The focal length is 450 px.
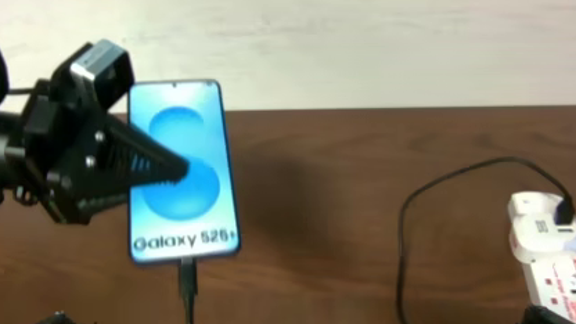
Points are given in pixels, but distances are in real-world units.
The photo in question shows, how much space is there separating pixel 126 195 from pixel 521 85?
1.942 feet

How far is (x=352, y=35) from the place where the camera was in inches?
25.84

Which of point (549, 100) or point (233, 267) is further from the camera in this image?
point (549, 100)

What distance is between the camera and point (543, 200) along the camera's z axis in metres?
0.514

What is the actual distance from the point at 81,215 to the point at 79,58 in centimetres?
12.2

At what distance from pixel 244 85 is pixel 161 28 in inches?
5.95

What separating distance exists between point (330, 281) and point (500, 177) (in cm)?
27.0

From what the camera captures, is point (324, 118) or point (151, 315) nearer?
point (151, 315)

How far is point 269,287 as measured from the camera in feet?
1.707

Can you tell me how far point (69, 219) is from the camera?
0.329 meters

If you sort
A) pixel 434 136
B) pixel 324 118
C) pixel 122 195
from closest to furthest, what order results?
pixel 122 195
pixel 434 136
pixel 324 118

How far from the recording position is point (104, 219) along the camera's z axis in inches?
25.69

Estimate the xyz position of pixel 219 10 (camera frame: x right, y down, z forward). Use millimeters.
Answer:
(-98, -217, 661)

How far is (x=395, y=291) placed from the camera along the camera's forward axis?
489 mm

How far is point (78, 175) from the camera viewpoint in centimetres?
29.6

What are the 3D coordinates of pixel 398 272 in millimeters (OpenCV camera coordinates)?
(126, 126, 507)

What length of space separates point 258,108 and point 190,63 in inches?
5.18

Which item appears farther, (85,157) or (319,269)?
(319,269)

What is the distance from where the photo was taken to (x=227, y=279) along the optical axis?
539 millimetres

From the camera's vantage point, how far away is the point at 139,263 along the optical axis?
29.3 centimetres

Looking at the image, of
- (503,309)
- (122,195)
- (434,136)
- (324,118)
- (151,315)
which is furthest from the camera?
(324,118)

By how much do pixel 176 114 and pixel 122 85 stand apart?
0.208 ft

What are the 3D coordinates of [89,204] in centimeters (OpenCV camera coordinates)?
(-14.2, 3.0, 31.9)
